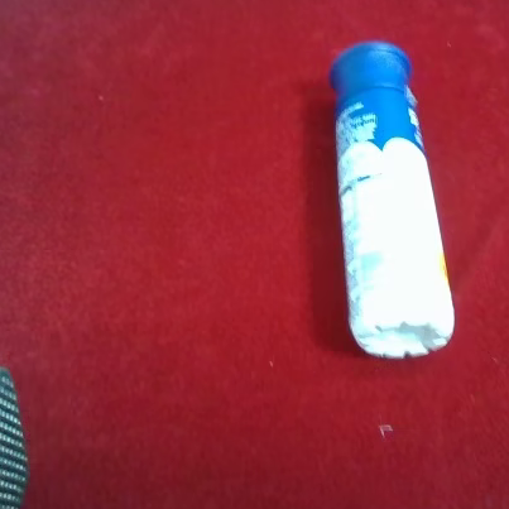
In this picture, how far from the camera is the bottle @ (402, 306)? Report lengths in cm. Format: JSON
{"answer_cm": 35.6}
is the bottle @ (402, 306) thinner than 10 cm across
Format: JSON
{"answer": true}
